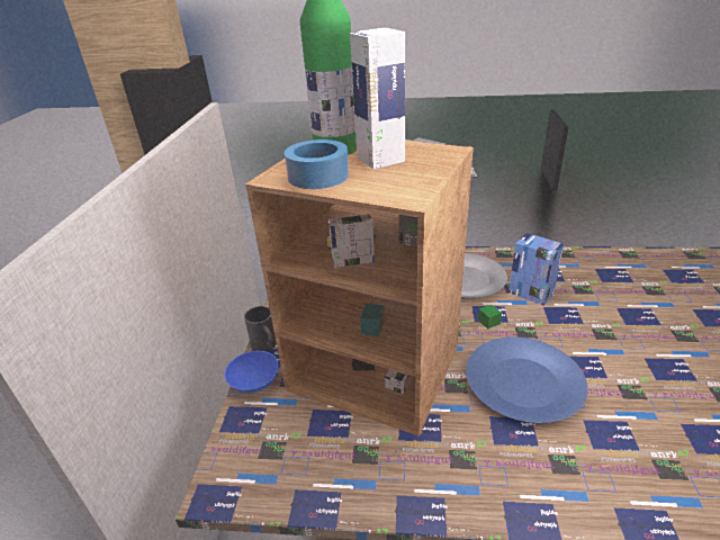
How far from the camera would you say the box @ 534,268 is in meters? No need to be exact.
Answer:
1.30m.
Taking depth into account, what's the distance between pixel 495,321 and the block @ 489,316 in meters? No need to be exact.
Answer:
0.03m.
Judging by depth only, is pixel 80,348 nearer to the viewer than pixel 154,437?
Answer:
Yes.
Camera-to-block @ 489,316 range in meters? No need to be exact.
Answer:
1.25m.
What's the depth to pixel 34,428 in meters? No need to be exact.
Answer:
0.75m.
I'd like the distance from the camera to pixel 495,321. Report lengths in meters. No need to be exact.
Answer:
1.27m.
Distance of pixel 213,158 from the lens in meters? No need to be exact.
Answer:
1.41m.
From the camera, how far is pixel 570,414 in meters? No need to be exact.
Answer:
1.01m.
